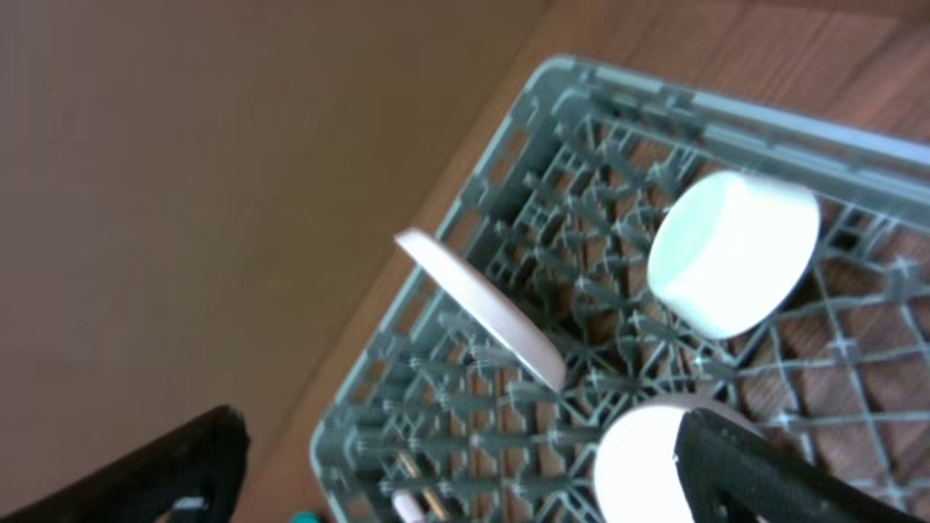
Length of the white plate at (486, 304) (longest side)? 155 millimetres
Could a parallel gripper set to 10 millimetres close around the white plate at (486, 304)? nope
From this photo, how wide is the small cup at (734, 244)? 98 millimetres
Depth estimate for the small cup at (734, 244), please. 295 millimetres
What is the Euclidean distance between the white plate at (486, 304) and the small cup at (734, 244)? 161 millimetres
